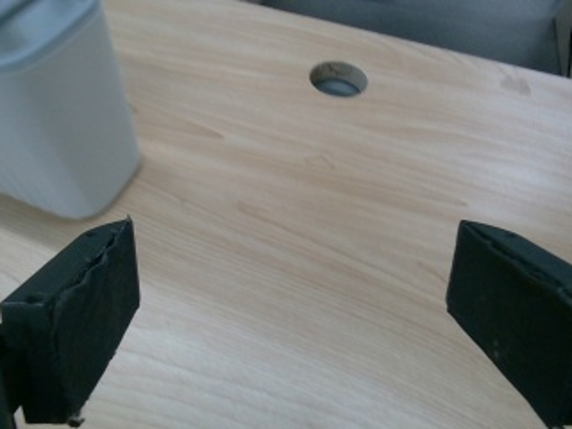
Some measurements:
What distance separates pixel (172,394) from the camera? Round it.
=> 7 in.
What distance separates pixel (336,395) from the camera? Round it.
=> 8 in.
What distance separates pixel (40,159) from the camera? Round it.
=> 7 in.
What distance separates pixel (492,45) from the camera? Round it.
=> 56 in.
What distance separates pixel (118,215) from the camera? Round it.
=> 9 in.
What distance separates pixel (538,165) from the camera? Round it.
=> 12 in.
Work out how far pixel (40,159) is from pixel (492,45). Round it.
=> 64 in.
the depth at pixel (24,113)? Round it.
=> 6 in.
